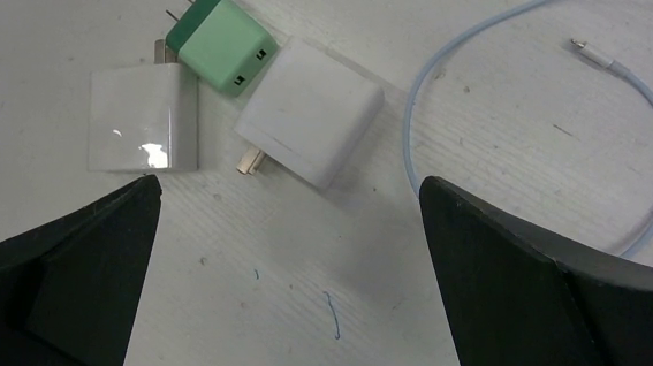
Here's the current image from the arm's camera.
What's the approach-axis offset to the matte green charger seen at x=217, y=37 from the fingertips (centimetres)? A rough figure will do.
11
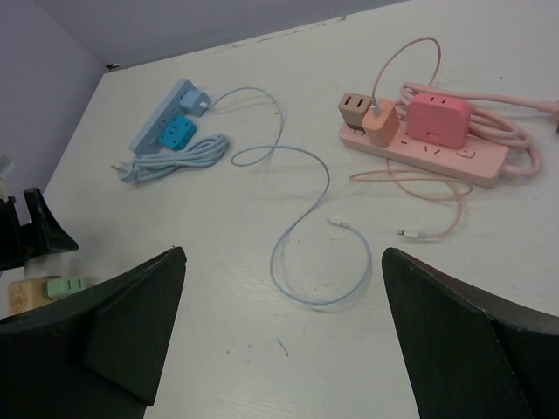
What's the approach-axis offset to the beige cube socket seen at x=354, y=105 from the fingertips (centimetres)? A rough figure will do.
29
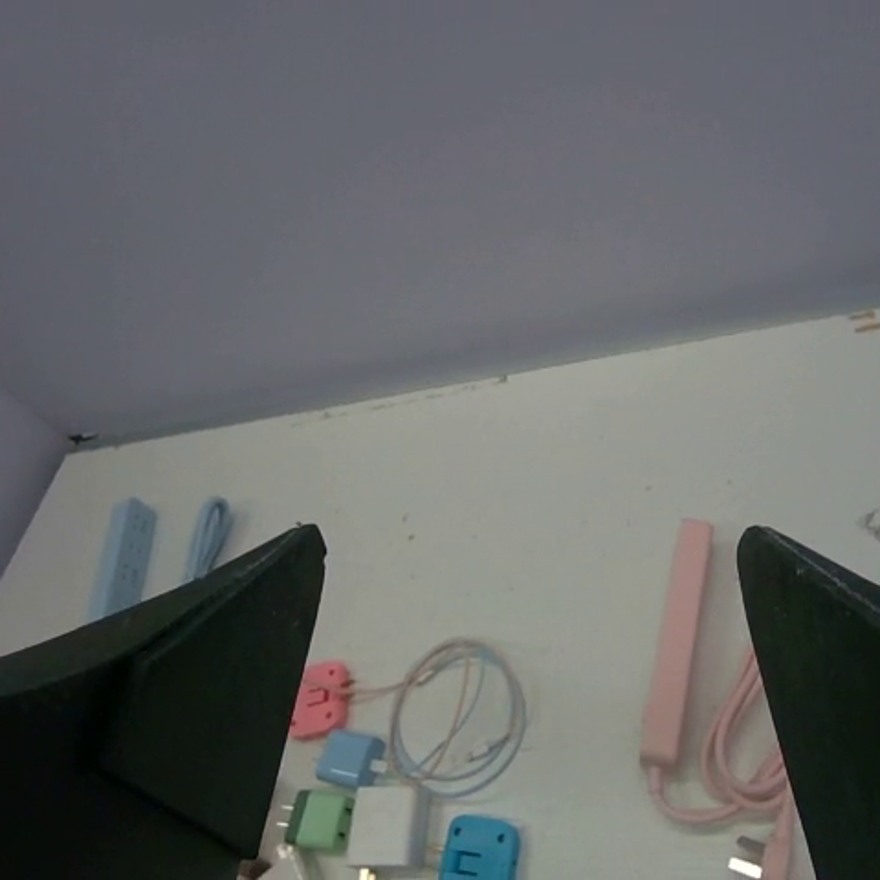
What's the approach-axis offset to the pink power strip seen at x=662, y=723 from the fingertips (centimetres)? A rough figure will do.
10
